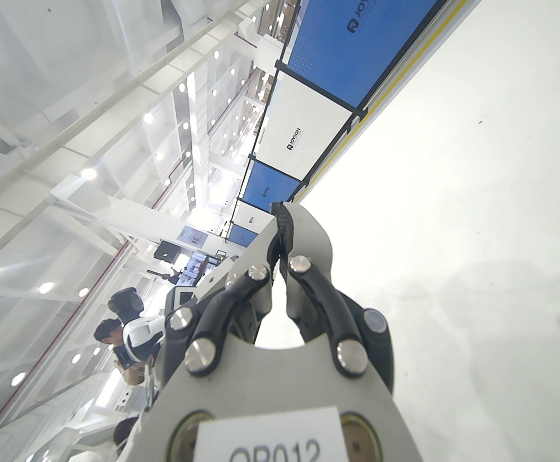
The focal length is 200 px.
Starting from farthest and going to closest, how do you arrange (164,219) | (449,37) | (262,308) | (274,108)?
(164,219) > (274,108) > (449,37) > (262,308)

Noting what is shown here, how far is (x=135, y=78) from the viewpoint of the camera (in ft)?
10.119

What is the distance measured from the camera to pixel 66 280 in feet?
12.225

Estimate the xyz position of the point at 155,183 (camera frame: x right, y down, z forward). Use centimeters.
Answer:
(-329.2, -78.9, 461.5)

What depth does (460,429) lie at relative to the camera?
119 mm

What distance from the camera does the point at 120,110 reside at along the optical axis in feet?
9.662

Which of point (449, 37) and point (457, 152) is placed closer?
point (457, 152)

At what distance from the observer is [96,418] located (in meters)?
4.121

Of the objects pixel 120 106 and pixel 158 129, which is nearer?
pixel 120 106

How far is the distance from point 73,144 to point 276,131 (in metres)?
3.225

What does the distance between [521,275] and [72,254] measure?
18.303ft

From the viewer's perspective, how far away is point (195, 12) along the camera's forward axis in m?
3.596

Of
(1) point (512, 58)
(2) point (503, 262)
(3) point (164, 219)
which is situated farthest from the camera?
(3) point (164, 219)

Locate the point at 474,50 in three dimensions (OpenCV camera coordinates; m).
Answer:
(0.217, -0.200, 0.234)

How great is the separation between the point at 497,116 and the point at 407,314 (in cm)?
19.9

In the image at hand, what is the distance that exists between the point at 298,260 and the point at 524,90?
0.244 m

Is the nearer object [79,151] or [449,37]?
[449,37]

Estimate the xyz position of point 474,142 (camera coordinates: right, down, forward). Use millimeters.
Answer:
(175, -71, 189)

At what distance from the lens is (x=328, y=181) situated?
1.801 ft

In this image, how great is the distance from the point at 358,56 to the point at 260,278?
1096mm

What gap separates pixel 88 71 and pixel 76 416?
22.019 ft

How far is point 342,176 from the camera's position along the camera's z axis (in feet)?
1.521

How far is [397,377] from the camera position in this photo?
0.552 feet
